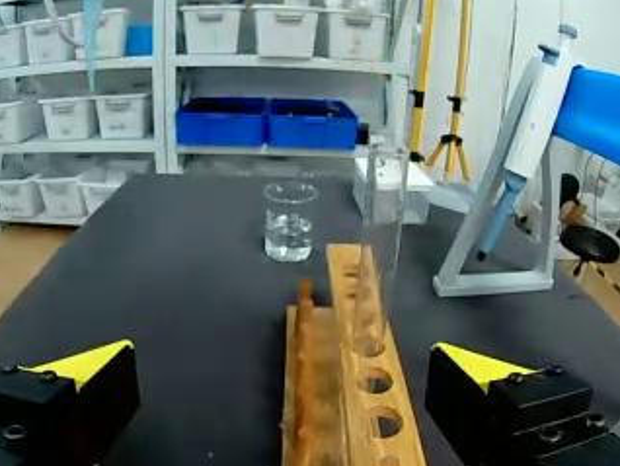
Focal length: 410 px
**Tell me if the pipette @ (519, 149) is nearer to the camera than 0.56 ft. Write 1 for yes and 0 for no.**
0

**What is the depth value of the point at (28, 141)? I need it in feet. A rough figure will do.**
6 ft

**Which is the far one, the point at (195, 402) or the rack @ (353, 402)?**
the point at (195, 402)

